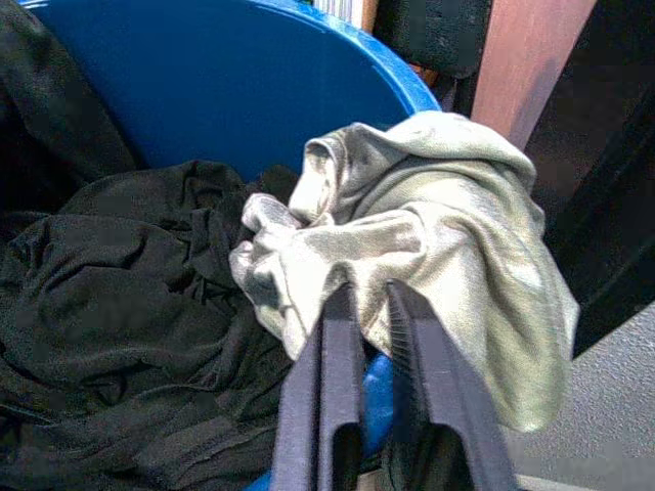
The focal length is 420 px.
Prompt: Which is nearest the camera out of the green cloth at (429,226) and the surface at (73,205)? Answer in a sentence.
Response: The nearer one is the green cloth at (429,226).

Prompt: The surface at (452,226) or the surface at (354,339), farther from camera? Tell me briefly.
Response: The surface at (452,226), I'd say.

Prompt: Next: the surface at (364,413) or the surface at (181,285), which is closer to the camera? Answer in a sentence.
Response: The surface at (364,413) is closer.

